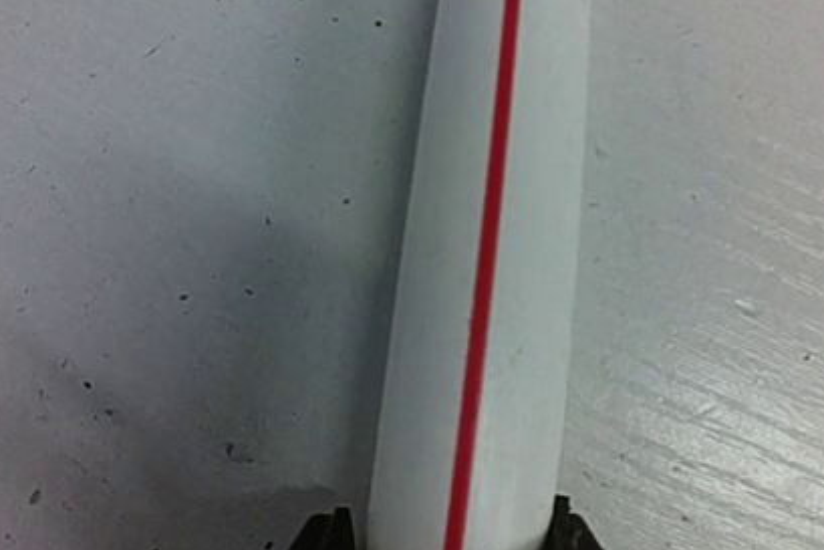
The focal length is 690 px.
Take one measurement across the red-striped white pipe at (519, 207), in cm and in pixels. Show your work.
Actual size: about 2.7 cm
Endpoints: (412, 193), (580, 215)
Size in pixels = sqrt((580 - 412)^2 + (215 - 193)^2) = 169 px
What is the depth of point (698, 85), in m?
0.12
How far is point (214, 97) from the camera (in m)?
0.12
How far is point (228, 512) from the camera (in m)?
0.10
